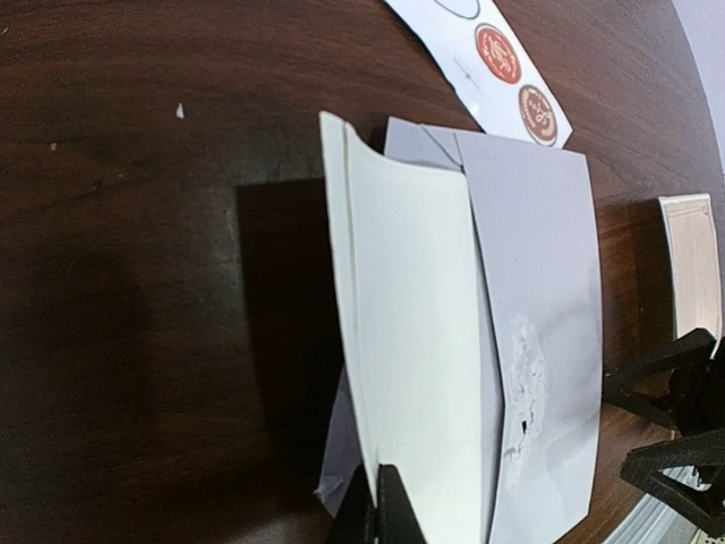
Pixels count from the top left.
**Camera-wise, the point at (x=364, y=95) or the point at (x=654, y=192), which is closer?
1. the point at (x=364, y=95)
2. the point at (x=654, y=192)**
1. the point at (x=364, y=95)

**Camera-wise, the point at (x=242, y=127) or the point at (x=540, y=345), which is closer?
1. the point at (x=242, y=127)
2. the point at (x=540, y=345)**
1. the point at (x=242, y=127)

**Camera-wise, the point at (x=646, y=218) or the point at (x=218, y=121), which is closer?
1. the point at (x=646, y=218)
2. the point at (x=218, y=121)**
2. the point at (x=218, y=121)

